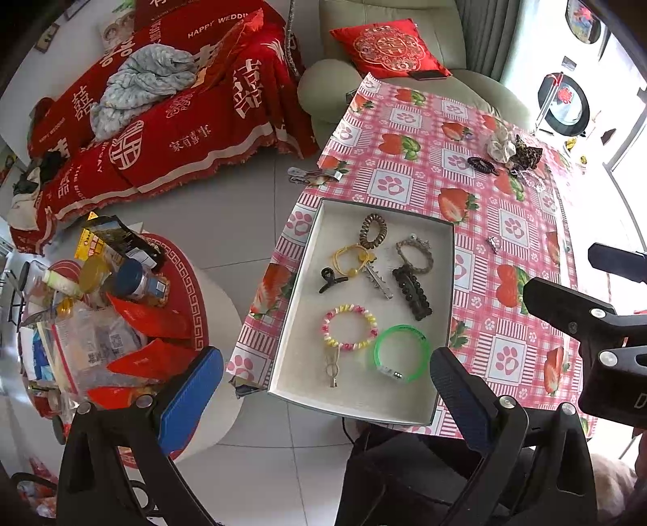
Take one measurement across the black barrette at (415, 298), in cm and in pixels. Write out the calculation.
Physical size ≈ 7.8 cm
Endpoints: (400, 267), (425, 316)
Apparent size = sqrt((425 - 400)^2 + (316 - 267)^2) = 55 px
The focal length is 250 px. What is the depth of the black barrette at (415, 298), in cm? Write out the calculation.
Distance from the camera = focal length * physical size / apparent size = 250 * 7.8 / 55 = 35.5 cm
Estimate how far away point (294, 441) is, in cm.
74.6
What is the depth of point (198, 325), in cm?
55.9
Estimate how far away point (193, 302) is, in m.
0.582
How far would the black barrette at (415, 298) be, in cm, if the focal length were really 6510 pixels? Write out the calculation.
Distance from the camera = focal length * physical size / apparent size = 6510 * 7.8 / 55 = 923.2 cm
